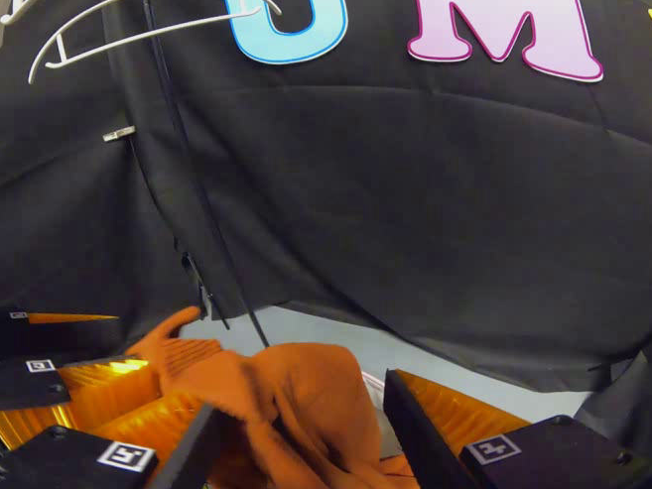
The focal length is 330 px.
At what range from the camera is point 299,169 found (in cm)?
71.7

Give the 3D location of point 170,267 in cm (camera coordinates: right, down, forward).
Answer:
(-62.0, 10.8, 115.7)

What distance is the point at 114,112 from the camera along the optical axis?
75.0 cm

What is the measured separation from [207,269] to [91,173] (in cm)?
59.9

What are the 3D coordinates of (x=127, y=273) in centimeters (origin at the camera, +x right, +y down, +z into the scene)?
(-79.5, 13.8, 109.4)

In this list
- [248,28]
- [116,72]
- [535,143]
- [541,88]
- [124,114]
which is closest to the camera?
[541,88]

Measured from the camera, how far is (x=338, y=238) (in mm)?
805

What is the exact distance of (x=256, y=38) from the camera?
1.697ft

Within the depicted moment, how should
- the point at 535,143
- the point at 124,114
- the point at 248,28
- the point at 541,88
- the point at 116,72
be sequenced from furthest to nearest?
the point at 124,114 → the point at 116,72 → the point at 248,28 → the point at 535,143 → the point at 541,88

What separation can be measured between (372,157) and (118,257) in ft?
3.344

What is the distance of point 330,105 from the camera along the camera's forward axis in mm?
572

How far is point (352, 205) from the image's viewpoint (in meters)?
0.715

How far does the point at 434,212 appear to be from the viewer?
2.052 ft

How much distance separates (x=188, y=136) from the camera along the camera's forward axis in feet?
2.672

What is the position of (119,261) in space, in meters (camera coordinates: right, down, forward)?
(-0.798, 0.081, 1.043)

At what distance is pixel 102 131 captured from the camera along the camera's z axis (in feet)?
2.447

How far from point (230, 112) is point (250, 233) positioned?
44.9cm

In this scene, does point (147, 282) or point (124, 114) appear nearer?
point (124, 114)

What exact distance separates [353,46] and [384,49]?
58mm

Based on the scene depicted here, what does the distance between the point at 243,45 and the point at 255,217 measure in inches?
21.99

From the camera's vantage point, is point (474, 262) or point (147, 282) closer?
point (474, 262)

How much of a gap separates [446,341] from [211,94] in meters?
1.003

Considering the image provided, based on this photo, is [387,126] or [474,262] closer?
[387,126]
